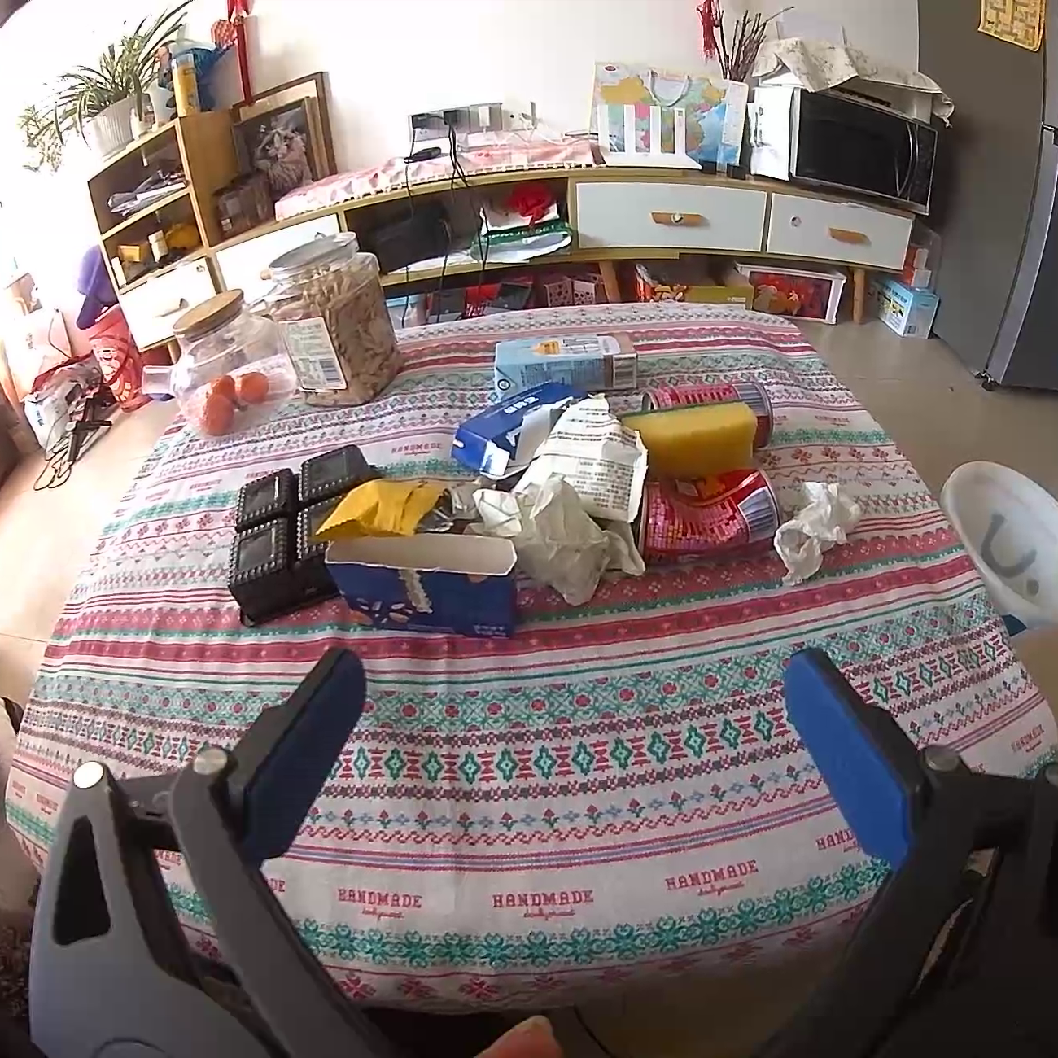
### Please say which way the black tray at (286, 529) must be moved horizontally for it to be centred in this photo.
right

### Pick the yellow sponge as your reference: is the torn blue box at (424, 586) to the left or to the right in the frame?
left

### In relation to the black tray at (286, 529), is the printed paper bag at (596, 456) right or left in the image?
right

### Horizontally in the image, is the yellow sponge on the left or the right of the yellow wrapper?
right

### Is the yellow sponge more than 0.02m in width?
yes

